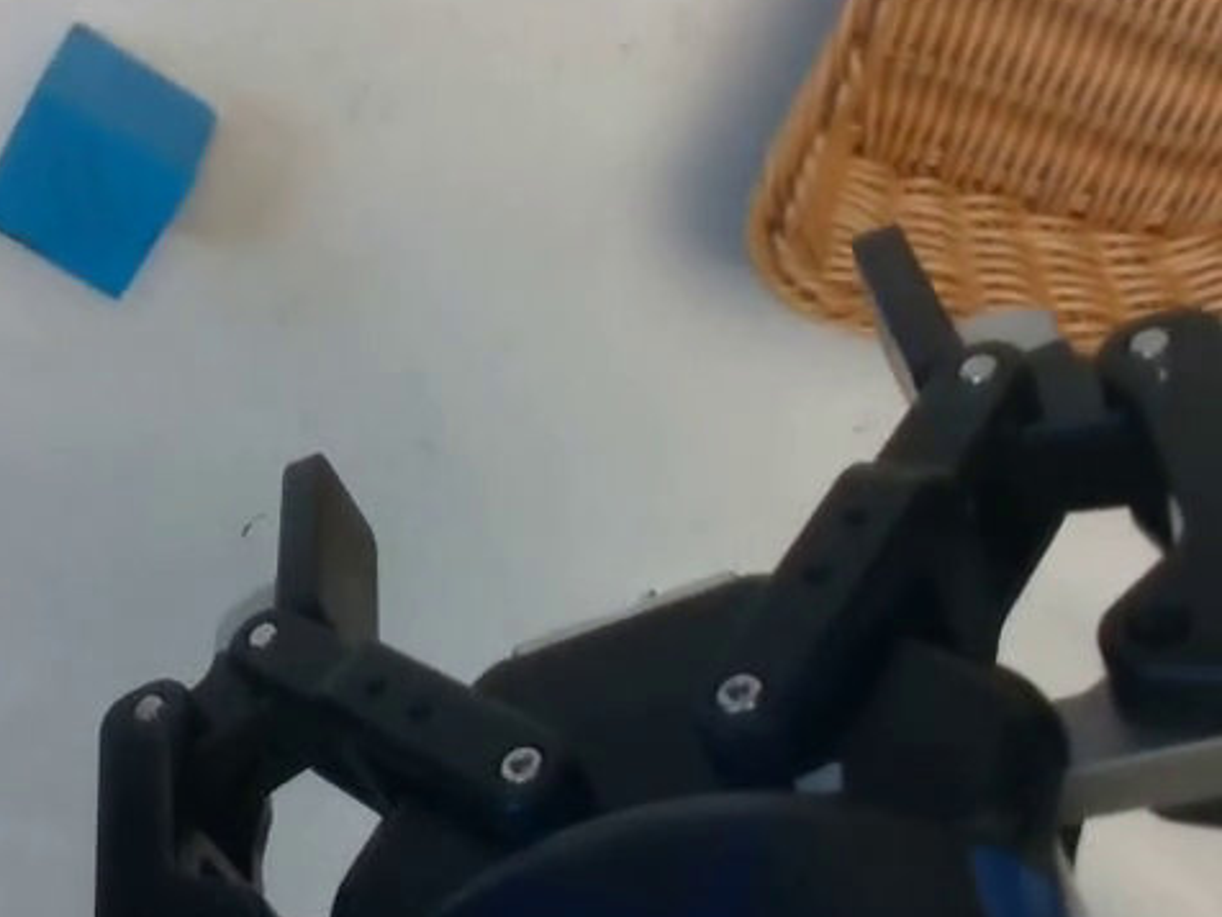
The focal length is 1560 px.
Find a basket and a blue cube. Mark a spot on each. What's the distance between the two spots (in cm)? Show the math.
Basket: pixel (1017, 116), depth ≈ 45.6 cm
Blue cube: pixel (93, 160), depth ≈ 44.7 cm
Offset across the image ≈ 26.6 cm
Depth offset = 45.6 - 44.7 = 0.9 cm
Total distance = √(offset across the image² + depth offset²) = √(26.6² + 0.9²) = 26.6 cm
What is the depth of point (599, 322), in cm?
52.7
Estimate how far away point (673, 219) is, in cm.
50.1
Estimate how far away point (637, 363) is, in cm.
53.6
